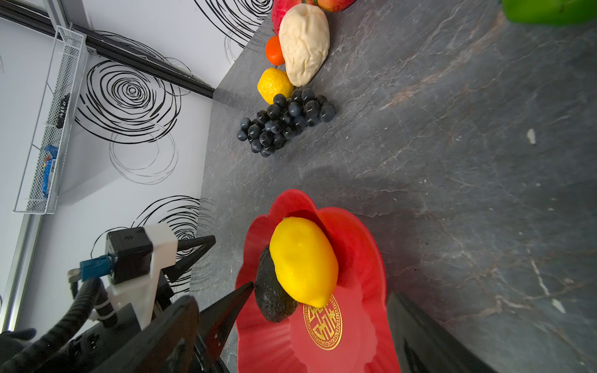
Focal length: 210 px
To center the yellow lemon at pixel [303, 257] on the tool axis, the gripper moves 9 millimeters right and 54 millimeters down.
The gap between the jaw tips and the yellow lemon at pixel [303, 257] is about 99 millimeters.
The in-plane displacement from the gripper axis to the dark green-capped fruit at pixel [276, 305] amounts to 18 millimeters left and 124 millimeters down.
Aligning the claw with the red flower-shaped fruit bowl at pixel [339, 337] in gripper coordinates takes 47 millimeters right and 136 millimeters down.
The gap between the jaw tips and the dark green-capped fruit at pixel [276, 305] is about 153 millimeters.
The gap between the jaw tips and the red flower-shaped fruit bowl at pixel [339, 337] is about 158 millimeters.
